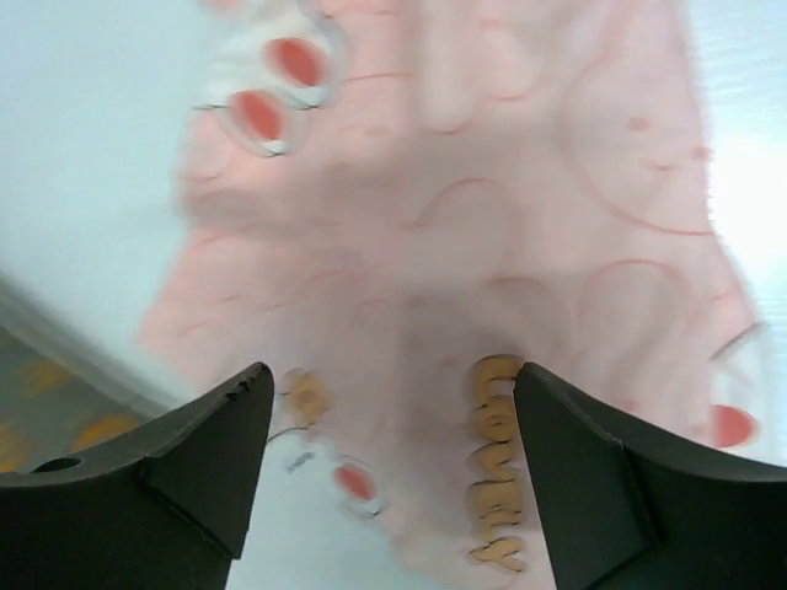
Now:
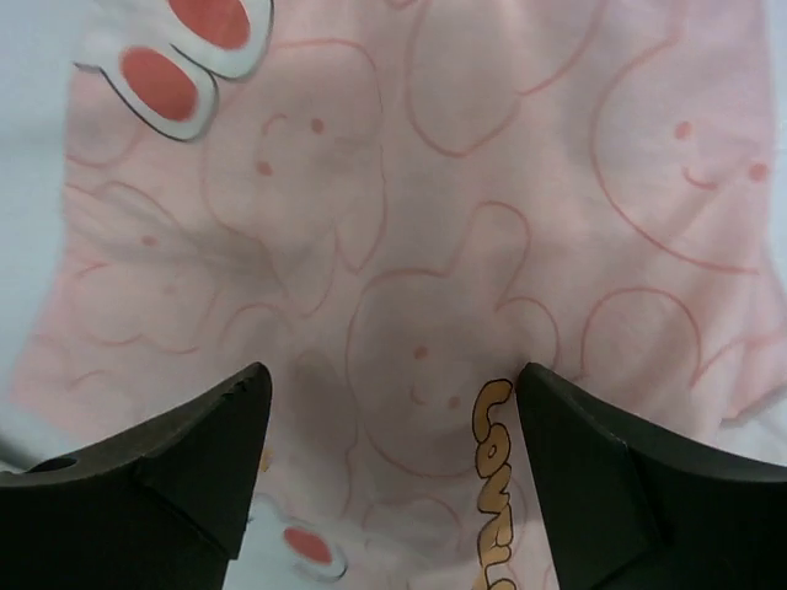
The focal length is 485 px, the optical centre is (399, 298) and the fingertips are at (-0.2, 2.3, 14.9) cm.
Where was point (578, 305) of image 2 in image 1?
[573, 281]
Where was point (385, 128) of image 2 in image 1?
[423, 139]
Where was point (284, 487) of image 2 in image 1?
[342, 426]
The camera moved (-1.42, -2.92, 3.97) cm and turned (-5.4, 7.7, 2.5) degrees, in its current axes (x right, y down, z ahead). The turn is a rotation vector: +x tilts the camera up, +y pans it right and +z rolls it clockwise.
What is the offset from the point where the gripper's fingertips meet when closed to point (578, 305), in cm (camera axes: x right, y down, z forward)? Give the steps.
In image 1: (573, 281)
Lens distortion: small
Without the rotation = (573, 281) rotated by (5.4, -7.7, -2.5) degrees = (502, 230)
Parallax in x = 502 - 578 = -76 px
Pixels from centre = 502 - 399 = 103 px
Depth = (focal length * move right - pixels from centre * move ahead) / parallax = (485 * (-1.42) - 103 * 3.97) / (-76) = (-688.7 - 408.91) / (-76) = -1097.61 / (-76) = 14.4 cm
Right of the camera = (x - centre x) * depth / focal length = (578 - 399) * 14.4 / 485 = 5.3 cm
Down from the camera = (y - centre y) * depth / focal length = (305 - 298) * 14.4 / 485 = 0.2 cm
From the fingertips = (right, down, depth) - fingertips = (5.3, 0.2, 14.4) - (-0.2, 2.3, 14.9) = (5.5, -2.1, -0.5) cm
Would the fingertips close on that exact spot? no
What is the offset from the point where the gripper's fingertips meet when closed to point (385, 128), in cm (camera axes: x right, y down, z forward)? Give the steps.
In image 1: (423, 139)
Lens distortion: small
Without the rotation = (423, 139) rotated by (5.4, -7.7, -2.5) degrees = (349, 86)
Parallax in y = 86 - 128 = -42 px
Pixels from centre = 86 - 298 = -212 px
Depth = (focal length * move down - pixels from centre * move ahead) / parallax = (485 * (-2.92) - (-212) * 3.97) / (-42) = (-1416.2 - (-841.64)) / (-42) = -574.56 / (-42) = 13.7 cm
Right of the camera = (x - centre x) * depth / focal length = (385 - 399) * 13.7 / 485 = -0.4 cm
Down from the camera = (y - centre y) * depth / focal length = (128 - 298) * 13.7 / 485 = -4.8 cm
From the fingertips = (right, down, depth) - fingertips = (-0.4, -4.8, 13.7) - (-0.2, 2.3, 14.9) = (-0.2, -7.1, -1.2) cm
Would the fingertips close on that exact spot? no
